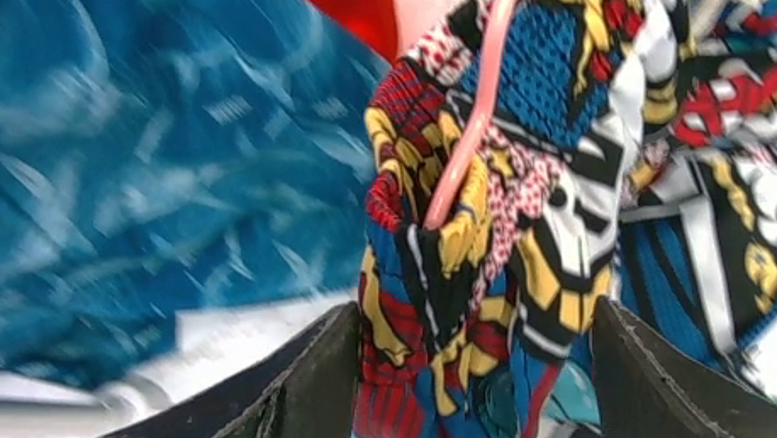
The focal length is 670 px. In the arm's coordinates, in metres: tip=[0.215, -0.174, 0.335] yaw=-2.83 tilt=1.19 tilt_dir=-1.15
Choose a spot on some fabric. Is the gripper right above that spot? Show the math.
Fabric: pixel (611, 201)
Spot straight below the gripper: (475, 318)
Gap right in the picture ≈ 0.029 m
Gap up in the picture ≈ 0.040 m
Picture right, in the arm's axes = (cos(yaw), sin(yaw)) = (cos(-2.83), sin(-2.83)) = (-0.952, -0.307)
Picture up, in the arm's axes = (-sin(yaw), cos(yaw)) = (0.307, -0.952)
Move = gap right × picture right + gap up × picture up = 0.029 × (-0.952, -0.307) + 0.040 × (0.307, -0.952) = (-0.015, -0.047) m
Goal = tip + move = (0.215, -0.174) + (-0.015, -0.047) = (0.200, -0.221) m
Distance to move = √((-0.015)² + (-0.047)²) = 0.049 m
Lined up (within 0.02 m)? 0.049 ≥ 0.02, so no
